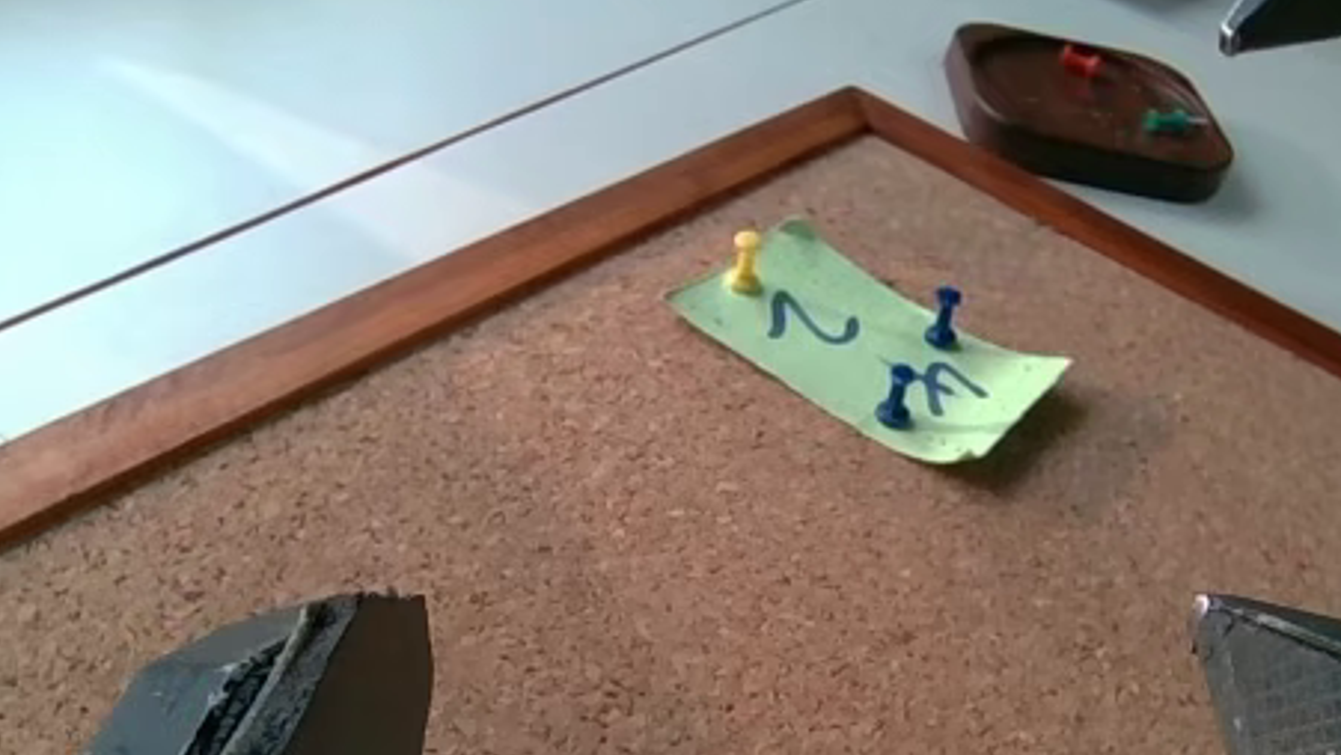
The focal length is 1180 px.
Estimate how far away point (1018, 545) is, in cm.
22.3
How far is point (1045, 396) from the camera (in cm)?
26.2
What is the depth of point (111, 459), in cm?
19.3
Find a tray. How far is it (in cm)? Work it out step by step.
Location: (1086, 111)
Endpoints: (950, 85), (1231, 146)
Size in the image = √((1231 - 950)² + (146 - 85)²) = 288 px
Physical size ≈ 9.8 cm
Depth = focal length × physical size / size in the image = 1180 × 9.8 / 288 = 40.2 cm
